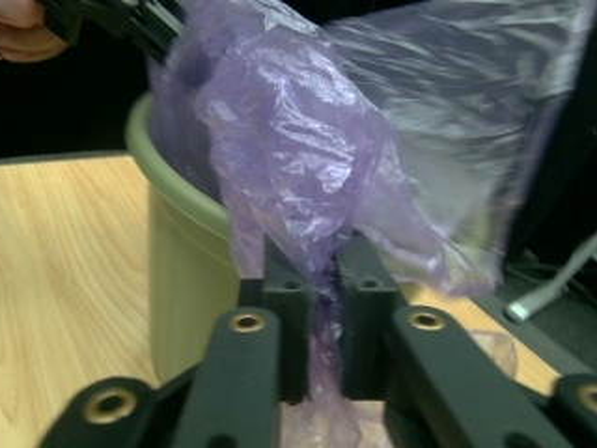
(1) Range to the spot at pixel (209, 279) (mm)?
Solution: 198
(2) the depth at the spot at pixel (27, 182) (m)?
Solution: 0.437
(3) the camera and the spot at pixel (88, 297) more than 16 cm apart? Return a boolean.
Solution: true
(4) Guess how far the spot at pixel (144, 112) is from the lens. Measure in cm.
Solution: 21.1
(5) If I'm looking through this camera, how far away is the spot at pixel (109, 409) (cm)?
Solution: 5.4
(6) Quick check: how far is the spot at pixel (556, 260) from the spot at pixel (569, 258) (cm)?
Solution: 5.4
